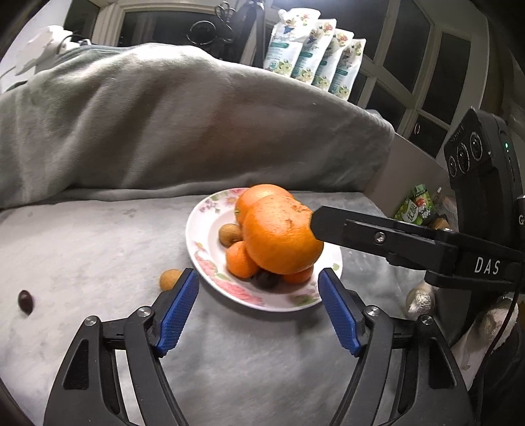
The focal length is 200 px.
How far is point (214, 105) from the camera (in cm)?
21.8
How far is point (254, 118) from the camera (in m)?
0.256
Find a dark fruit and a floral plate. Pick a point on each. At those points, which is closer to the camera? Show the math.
Dark fruit: pixel (265, 280), depth ≈ 19.0 cm
Floral plate: pixel (214, 212), depth ≈ 24.1 cm
Comparison: 19.0 < 24.1
Closer: dark fruit
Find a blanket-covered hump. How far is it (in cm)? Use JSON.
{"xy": [146, 120], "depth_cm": 20.5}
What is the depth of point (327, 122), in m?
0.304
